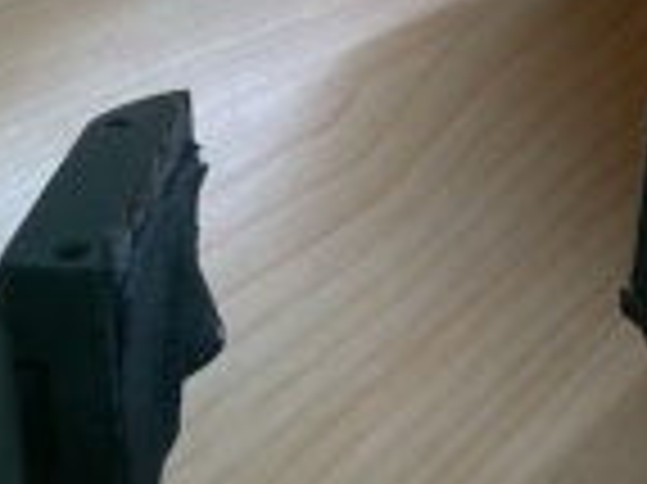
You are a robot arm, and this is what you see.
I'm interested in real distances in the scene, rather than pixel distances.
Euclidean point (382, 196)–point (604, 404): 6.5 cm.
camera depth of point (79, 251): 7.7 cm.
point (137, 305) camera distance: 8.1 cm.
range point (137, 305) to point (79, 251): 0.7 cm.
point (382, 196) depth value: 20.8 cm.
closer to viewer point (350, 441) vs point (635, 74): Point (350, 441).
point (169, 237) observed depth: 9.2 cm.
